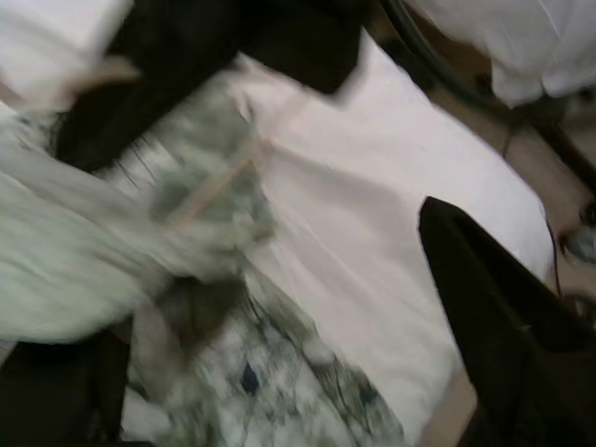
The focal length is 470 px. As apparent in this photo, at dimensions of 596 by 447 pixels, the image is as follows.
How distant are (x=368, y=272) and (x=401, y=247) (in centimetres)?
4.2

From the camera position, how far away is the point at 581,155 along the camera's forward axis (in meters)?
1.323

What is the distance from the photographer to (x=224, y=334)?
1.084 ft

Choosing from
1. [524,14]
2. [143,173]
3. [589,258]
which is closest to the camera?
[143,173]

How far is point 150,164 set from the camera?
0.345m

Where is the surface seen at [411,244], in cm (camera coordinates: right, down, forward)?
(9.5, 1.8, 42.0)

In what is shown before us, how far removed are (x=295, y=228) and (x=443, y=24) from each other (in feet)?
2.451

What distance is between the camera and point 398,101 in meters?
0.467

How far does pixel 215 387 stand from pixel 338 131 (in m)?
0.240

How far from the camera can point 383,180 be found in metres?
0.424

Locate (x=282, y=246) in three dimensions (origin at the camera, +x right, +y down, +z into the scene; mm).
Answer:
(-13, 18, 373)

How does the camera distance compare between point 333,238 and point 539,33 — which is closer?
point 333,238

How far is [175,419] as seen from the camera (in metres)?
0.302

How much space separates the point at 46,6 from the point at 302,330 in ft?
1.108

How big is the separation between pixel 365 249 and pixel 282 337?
0.350 feet

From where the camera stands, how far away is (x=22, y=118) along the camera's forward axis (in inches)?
13.10

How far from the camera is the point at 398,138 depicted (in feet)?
1.464

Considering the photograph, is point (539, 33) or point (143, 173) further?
point (539, 33)

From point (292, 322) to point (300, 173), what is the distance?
127 mm

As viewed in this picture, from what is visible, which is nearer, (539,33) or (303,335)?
(303,335)

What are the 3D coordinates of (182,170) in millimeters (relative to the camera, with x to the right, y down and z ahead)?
(-88, -40, 352)

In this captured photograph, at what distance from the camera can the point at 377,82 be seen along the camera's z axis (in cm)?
46.6

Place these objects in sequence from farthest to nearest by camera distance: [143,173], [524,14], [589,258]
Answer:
[589,258], [524,14], [143,173]
